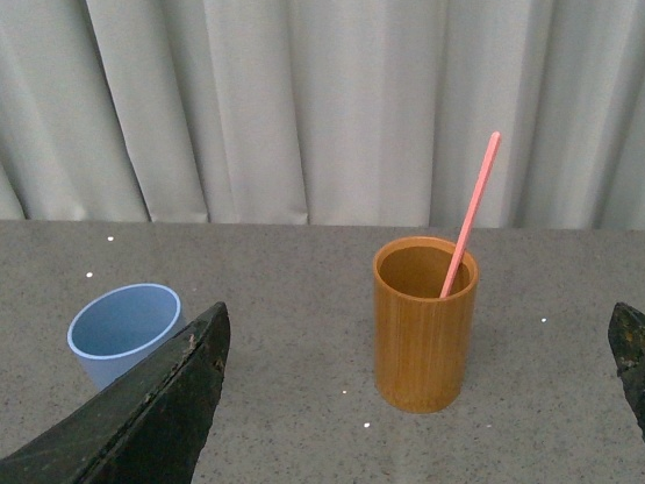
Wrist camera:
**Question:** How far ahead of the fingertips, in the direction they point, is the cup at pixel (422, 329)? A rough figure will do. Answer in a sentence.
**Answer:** The fingertips would draw level with the cup at pixel (422, 329) after a forward move of 18 centimeters.

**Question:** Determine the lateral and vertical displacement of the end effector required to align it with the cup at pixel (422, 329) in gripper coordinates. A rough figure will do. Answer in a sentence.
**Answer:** Aligning the claw with the cup at pixel (422, 329) in gripper coordinates takes 3 centimeters to the right and 18 centimeters down.

